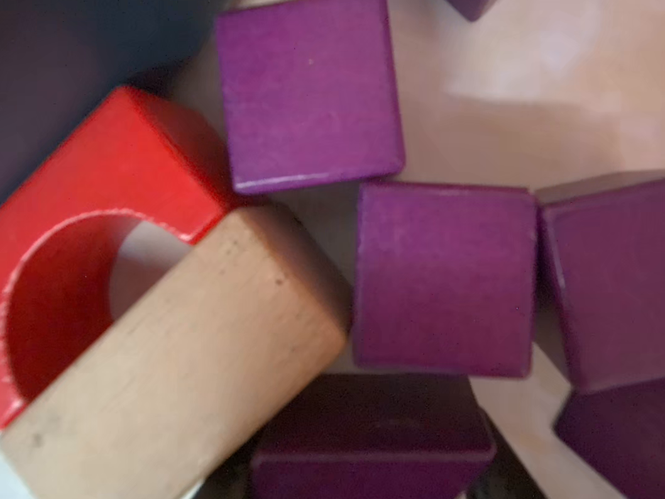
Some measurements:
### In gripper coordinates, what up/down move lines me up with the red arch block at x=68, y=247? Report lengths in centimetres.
4.3 centimetres up

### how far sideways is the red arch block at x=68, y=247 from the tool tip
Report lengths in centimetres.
5.8 centimetres to the left

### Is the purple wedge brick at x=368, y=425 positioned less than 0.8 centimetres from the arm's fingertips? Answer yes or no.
no

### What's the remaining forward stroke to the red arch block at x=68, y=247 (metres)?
about 0.006 metres

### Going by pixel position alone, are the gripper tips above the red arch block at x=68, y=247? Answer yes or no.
no

